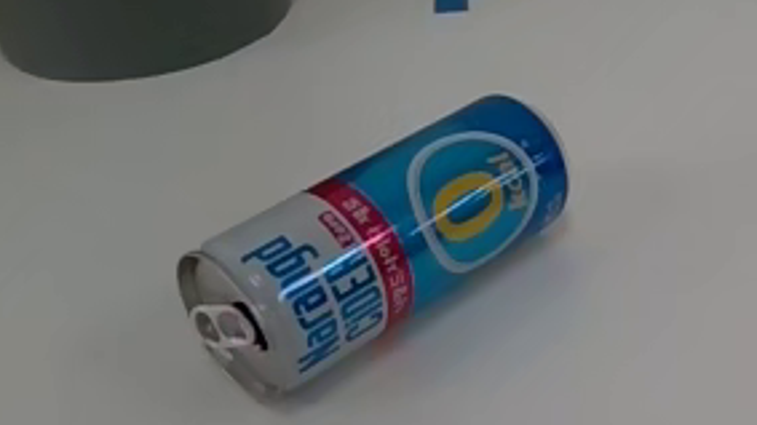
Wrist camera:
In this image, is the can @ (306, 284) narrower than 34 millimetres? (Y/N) N
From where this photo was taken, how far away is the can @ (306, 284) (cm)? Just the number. 30.9
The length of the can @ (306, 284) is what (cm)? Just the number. 13.8
